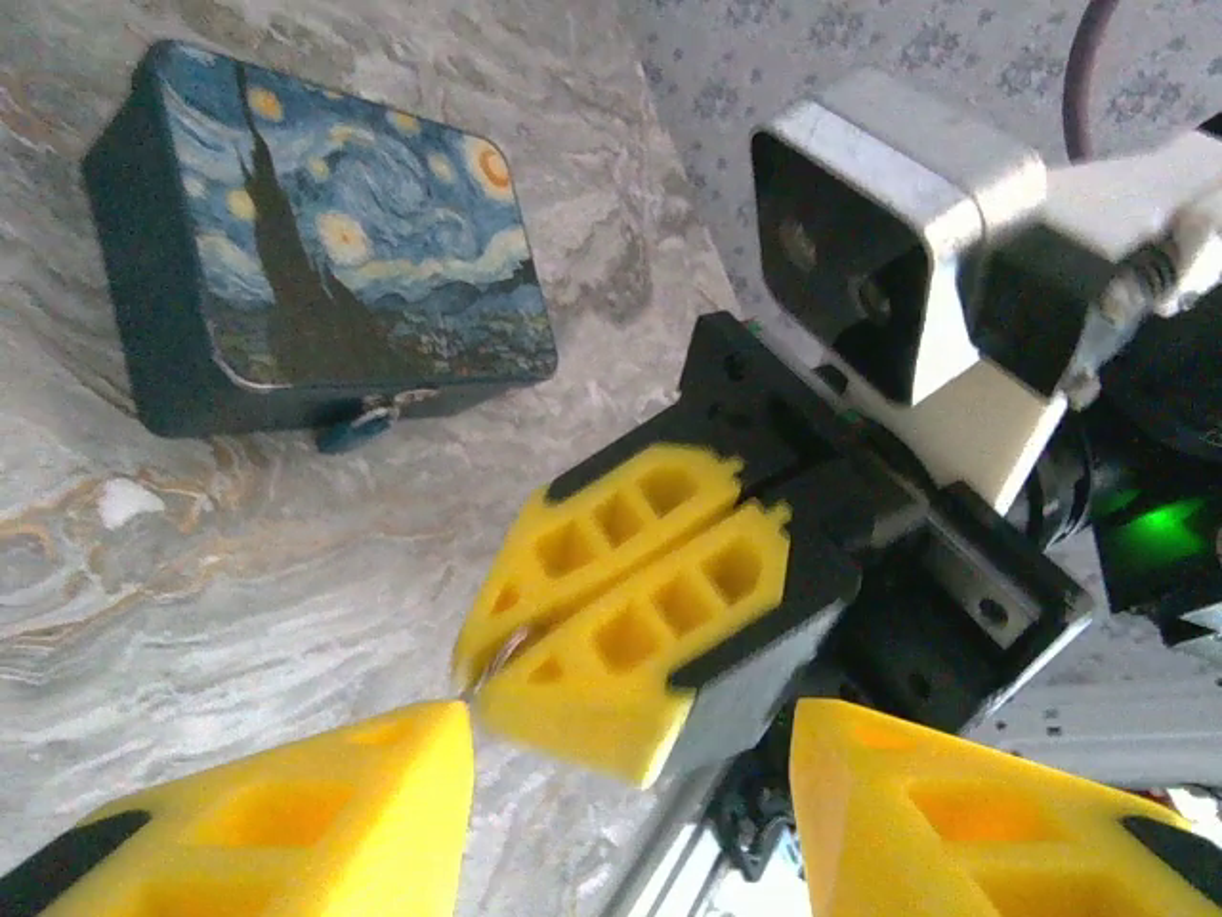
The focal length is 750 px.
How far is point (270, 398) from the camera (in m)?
0.27
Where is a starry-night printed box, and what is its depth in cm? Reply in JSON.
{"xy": [316, 249], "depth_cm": 28.4}
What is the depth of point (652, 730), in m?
0.13
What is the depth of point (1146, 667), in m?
0.68
